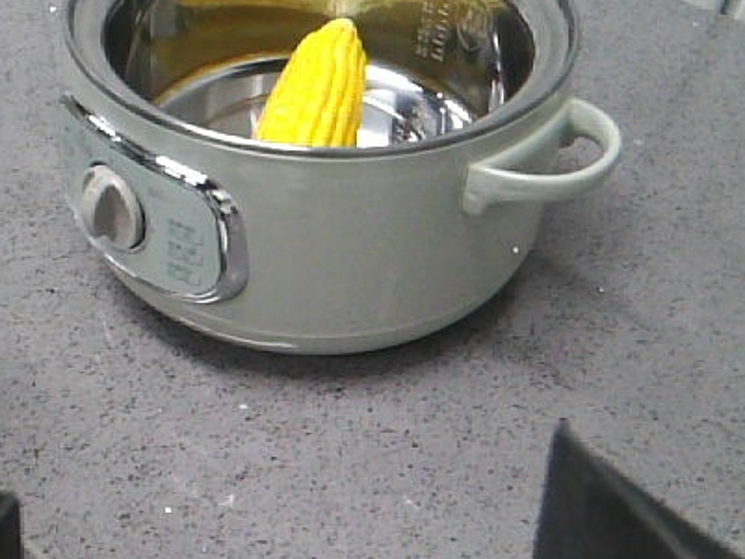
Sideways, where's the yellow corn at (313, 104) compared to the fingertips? Something like 2.2 centimetres right.
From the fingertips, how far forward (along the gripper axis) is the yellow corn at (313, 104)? 35.0 centimetres forward.
